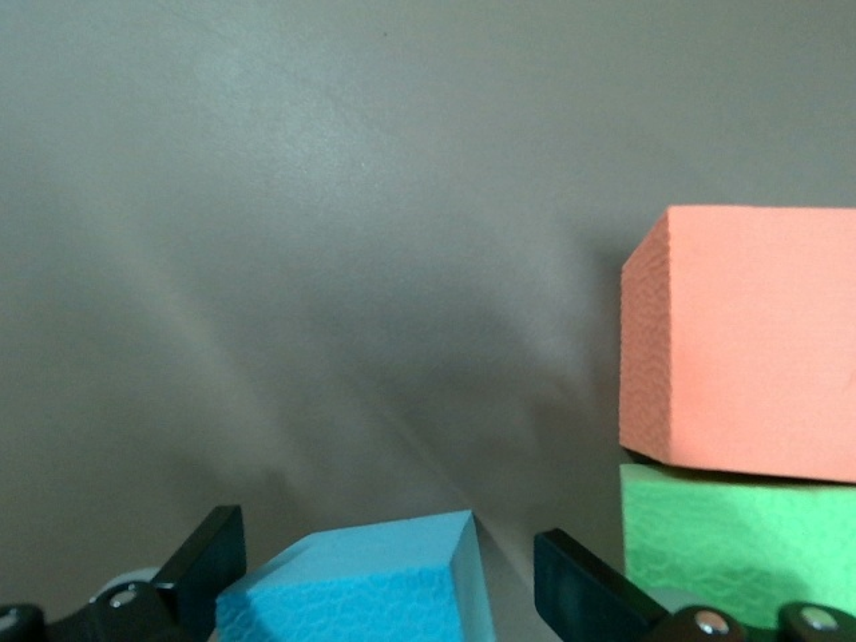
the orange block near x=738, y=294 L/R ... Right.
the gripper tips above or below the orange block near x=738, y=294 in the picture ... Below.
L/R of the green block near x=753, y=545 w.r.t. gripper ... Right.
